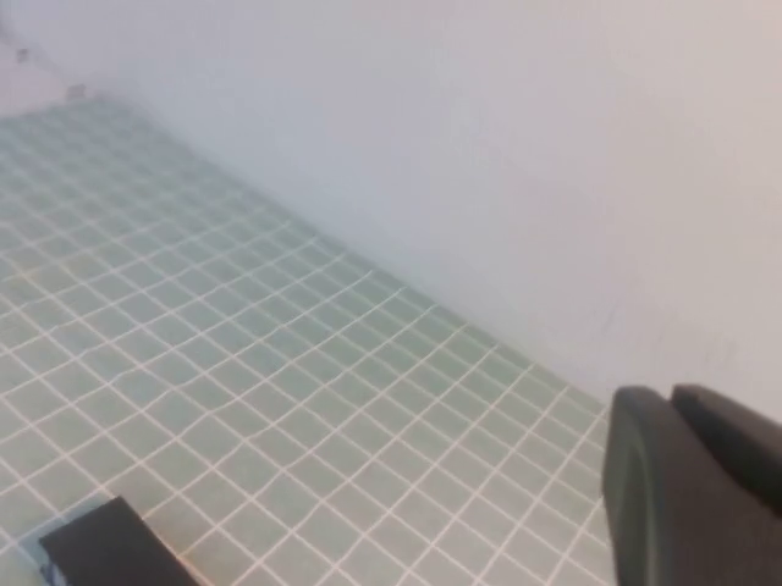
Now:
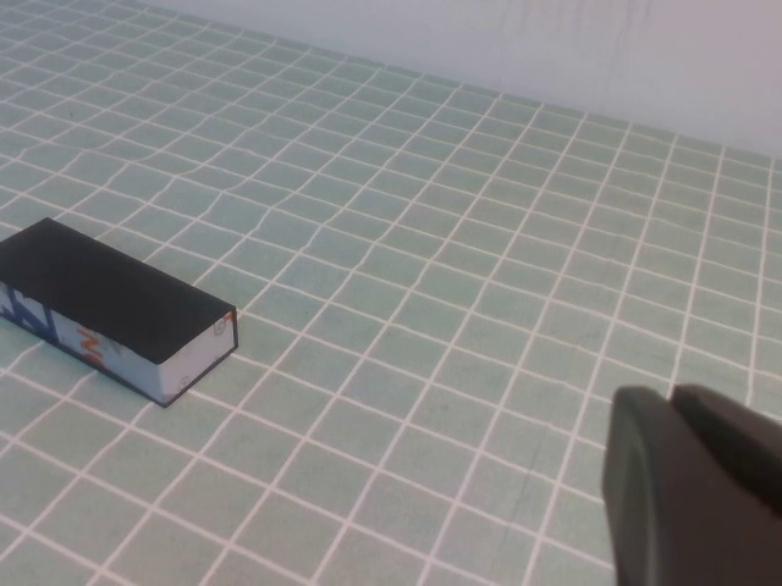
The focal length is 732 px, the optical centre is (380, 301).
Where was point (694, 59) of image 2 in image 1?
hidden
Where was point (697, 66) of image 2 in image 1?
hidden
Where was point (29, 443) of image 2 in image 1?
out of view
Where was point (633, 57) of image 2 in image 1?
hidden
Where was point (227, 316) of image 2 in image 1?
out of view
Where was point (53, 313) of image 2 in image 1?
out of view
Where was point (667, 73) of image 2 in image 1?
hidden
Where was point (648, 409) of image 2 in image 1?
on the gripper
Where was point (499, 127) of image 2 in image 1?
[571, 440]
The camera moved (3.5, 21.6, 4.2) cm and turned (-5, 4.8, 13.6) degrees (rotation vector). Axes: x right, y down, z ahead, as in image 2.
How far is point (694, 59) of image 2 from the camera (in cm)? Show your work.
Match in image 1: hidden, so can't triangulate
Depth by eye ≈ 73.4 cm
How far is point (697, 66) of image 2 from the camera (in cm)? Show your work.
Match in image 1: hidden, so can't triangulate
Depth by eye ≈ 73.7 cm
